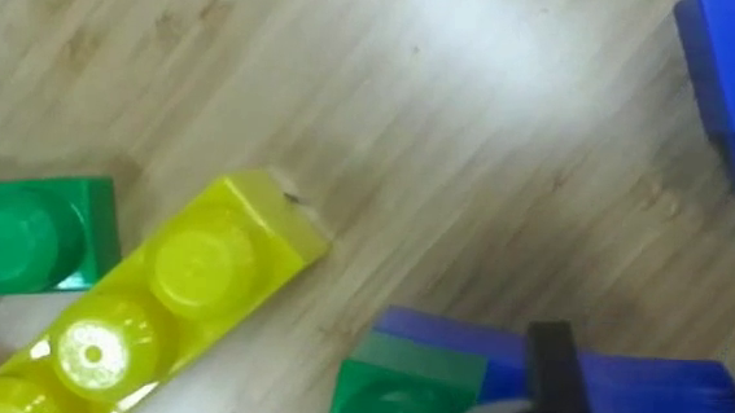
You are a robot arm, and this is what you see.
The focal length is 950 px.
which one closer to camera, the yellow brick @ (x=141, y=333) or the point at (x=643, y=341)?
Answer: The yellow brick @ (x=141, y=333)
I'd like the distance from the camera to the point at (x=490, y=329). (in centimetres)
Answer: 27cm
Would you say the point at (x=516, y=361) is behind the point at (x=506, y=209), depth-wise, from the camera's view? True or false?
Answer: False
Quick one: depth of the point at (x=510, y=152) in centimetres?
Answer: 27cm
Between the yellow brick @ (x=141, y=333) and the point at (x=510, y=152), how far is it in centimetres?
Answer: 11cm
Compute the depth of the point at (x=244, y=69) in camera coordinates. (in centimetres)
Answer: 28cm
